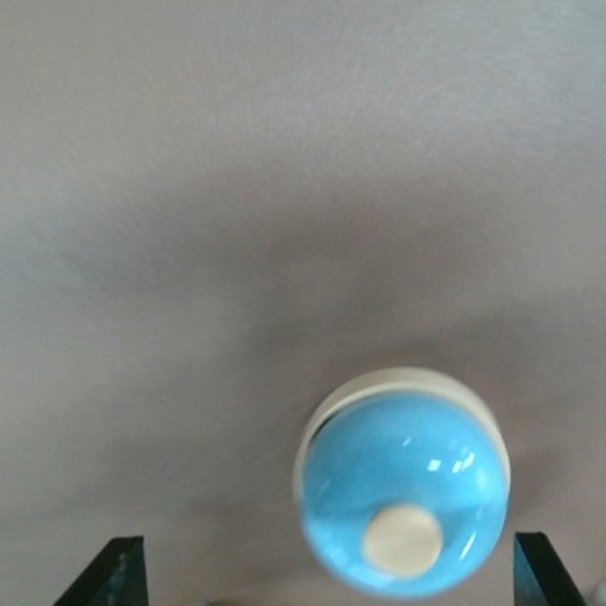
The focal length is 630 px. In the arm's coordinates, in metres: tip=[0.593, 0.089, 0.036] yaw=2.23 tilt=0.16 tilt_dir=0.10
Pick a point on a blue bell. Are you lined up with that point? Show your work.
Blue bell: pixel (404, 485)
Going straight down, the gripper lands at: (329, 545)
Offset right in the picture ≈ 0.020 m
Offset up in the picture ≈ 0.019 m
Picture right, in the arm's axes = (cos(yaw), sin(yaw)) = (cos(2.23), sin(2.23)) = (-0.612, 0.790)
Picture up, in the arm's axes = (-sin(yaw), cos(yaw)) = (-0.790, -0.612)
Move = offset right × picture right + offset up × picture up = 0.020 × (-0.612, 0.790) + 0.019 × (-0.790, -0.612) = (-0.027, 0.004) m
Target = tip + move = (0.593, 0.089) + (-0.027, 0.004) = (0.566, 0.093) m
Length of the move = √((-0.027)² + 0.004²) = 0.027 m
Lined up (within 0.02 m)? 0.027 ≥ 0.02, so no
